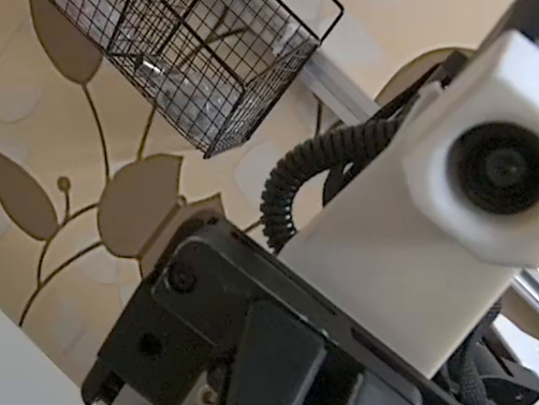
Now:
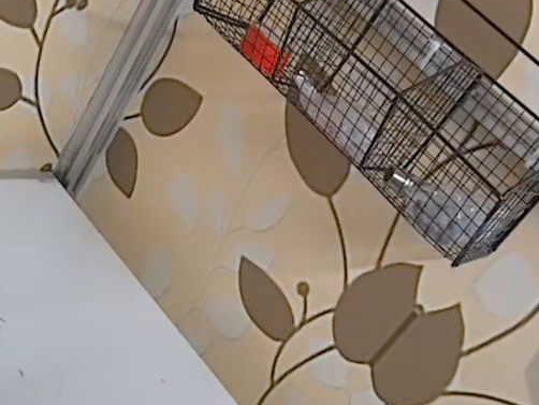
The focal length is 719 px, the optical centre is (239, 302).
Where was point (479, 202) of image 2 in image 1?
[225, 92]
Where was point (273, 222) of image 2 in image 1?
[25, 113]
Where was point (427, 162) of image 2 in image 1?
[175, 49]
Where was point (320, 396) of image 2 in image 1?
[90, 294]
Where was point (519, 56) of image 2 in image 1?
out of view
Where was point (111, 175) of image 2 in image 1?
out of view
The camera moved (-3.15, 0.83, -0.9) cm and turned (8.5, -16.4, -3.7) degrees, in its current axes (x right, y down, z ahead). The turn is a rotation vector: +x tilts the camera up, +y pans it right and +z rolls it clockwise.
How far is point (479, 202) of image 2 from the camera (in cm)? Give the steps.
Match in image 1: (225, 92)
Lens distortion: small, but non-square pixels can throw off triangulation
Depth by eye ≈ 61.9 cm
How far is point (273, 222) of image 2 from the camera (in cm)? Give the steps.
Match in image 1: (25, 113)
Lens distortion: small, but non-square pixels can throw off triangulation
Depth by eye ≈ 87.1 cm
